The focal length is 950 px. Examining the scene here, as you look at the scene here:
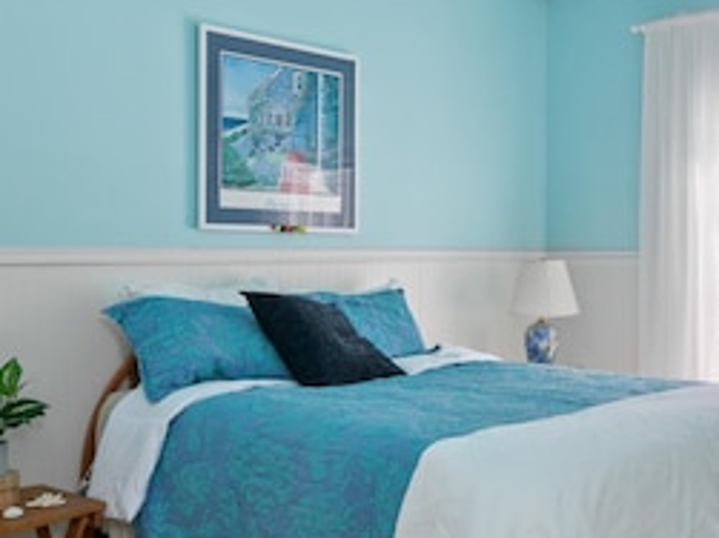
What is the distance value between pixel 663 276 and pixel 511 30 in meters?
1.52

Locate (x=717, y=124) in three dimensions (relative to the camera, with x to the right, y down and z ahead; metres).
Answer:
(1.62, -0.66, 4.08)

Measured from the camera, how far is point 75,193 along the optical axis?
3340 mm

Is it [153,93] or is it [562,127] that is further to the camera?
[562,127]

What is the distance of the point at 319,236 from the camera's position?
13.2 ft

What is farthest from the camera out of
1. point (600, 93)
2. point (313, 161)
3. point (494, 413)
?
point (600, 93)

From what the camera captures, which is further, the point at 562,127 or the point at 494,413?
the point at 562,127

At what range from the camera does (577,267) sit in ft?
15.8

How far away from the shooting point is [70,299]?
331 centimetres

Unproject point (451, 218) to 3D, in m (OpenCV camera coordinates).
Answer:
(0.45, -0.24, 4.53)

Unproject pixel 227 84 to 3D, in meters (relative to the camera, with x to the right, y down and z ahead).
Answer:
(-0.47, -0.69, 3.67)

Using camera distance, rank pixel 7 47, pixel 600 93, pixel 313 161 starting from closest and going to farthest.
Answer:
pixel 7 47, pixel 313 161, pixel 600 93

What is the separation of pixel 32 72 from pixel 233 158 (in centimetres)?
77

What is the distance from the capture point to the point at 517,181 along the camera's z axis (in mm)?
4842

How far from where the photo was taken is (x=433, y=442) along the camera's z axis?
211cm

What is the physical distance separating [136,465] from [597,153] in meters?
2.83

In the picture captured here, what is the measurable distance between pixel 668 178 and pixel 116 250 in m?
2.41

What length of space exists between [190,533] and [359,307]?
128 cm

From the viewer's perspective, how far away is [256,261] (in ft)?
12.5

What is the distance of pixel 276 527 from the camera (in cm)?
236

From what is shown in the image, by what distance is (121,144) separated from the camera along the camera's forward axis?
136 inches

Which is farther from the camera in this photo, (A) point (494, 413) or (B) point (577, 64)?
(B) point (577, 64)

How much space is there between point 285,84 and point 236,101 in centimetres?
24
